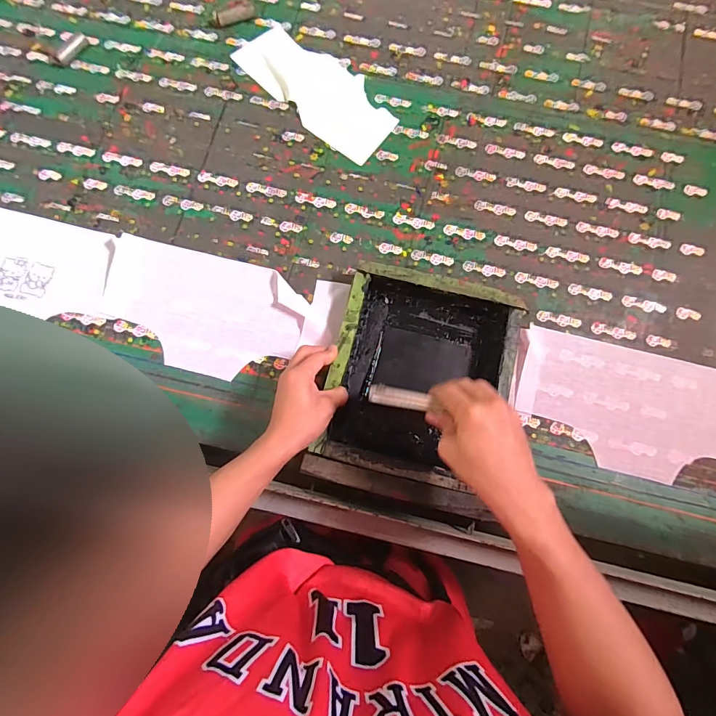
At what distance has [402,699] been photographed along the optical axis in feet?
0.94

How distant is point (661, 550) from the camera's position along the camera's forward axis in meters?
0.50

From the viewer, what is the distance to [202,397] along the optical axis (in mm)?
545

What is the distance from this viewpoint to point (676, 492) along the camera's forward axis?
513mm

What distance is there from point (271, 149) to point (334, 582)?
24.30 inches

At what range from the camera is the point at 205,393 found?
547mm

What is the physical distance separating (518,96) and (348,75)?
0.28 meters

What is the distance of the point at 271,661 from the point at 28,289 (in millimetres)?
598

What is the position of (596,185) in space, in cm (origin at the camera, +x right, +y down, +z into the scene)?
(36.7, -26.5, 62.0)

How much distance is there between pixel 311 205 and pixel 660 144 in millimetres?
558

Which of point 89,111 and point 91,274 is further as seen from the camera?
point 89,111

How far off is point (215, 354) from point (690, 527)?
0.66 m

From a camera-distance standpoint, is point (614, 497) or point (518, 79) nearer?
point (614, 497)

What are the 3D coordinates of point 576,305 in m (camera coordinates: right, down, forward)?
(0.311, -0.075, 0.574)

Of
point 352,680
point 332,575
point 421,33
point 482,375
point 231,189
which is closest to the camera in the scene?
point 352,680

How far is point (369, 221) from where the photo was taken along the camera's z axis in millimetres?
603

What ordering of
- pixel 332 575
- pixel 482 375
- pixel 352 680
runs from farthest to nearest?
1. pixel 482 375
2. pixel 332 575
3. pixel 352 680

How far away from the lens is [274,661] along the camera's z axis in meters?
0.28

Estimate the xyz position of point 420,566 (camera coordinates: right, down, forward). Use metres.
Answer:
(0.090, 0.300, 0.581)

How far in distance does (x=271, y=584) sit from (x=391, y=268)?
39.9 centimetres

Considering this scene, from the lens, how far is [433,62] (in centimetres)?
67.1

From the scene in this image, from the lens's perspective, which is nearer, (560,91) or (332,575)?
(332,575)

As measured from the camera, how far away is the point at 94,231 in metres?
0.59
